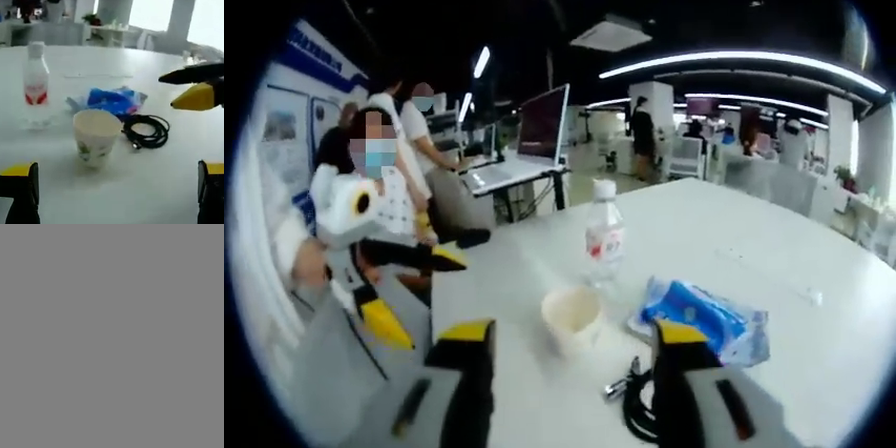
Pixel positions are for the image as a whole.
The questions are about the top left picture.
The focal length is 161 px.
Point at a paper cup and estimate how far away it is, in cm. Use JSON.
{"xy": [97, 136], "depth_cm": 21.3}
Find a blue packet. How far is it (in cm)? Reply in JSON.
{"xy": [110, 98], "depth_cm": 41.3}
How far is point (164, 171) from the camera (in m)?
0.27
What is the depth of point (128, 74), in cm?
71.3
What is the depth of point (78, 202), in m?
0.19
